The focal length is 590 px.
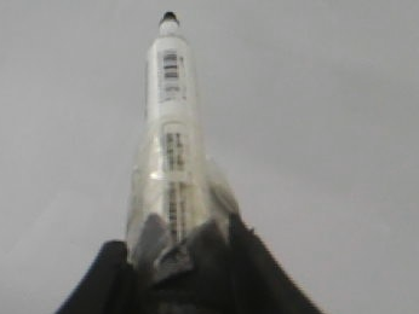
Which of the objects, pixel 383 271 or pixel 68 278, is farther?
pixel 68 278

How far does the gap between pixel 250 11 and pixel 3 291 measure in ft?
0.850

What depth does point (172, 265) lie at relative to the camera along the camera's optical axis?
0.332 ft

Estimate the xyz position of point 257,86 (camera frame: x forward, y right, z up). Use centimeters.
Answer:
(32.5, 2.6, 3.9)

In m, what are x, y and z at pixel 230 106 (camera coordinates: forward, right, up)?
(0.332, 0.012, 0.028)

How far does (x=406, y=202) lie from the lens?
32.2cm

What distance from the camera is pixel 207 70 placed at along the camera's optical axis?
330mm

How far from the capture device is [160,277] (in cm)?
9.8

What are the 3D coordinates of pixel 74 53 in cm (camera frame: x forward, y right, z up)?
(34.7, -8.0, 6.1)

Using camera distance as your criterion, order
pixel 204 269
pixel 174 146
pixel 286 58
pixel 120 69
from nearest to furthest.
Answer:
pixel 204 269 → pixel 174 146 → pixel 286 58 → pixel 120 69

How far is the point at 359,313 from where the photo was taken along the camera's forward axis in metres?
0.347

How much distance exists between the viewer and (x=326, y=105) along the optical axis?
31.9 centimetres

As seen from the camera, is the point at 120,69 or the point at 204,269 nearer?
the point at 204,269

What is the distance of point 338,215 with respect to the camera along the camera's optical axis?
0.334 m

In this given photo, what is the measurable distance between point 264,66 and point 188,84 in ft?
0.212

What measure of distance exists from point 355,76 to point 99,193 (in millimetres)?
168

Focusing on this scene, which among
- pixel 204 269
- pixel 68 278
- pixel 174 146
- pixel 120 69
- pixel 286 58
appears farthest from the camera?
pixel 68 278

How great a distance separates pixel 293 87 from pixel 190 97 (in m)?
0.075

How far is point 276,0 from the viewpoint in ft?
1.016

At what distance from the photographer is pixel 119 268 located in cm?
10.1

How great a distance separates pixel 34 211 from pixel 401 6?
253 millimetres

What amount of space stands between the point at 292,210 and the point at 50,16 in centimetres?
18.0

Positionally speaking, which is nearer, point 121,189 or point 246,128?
point 246,128
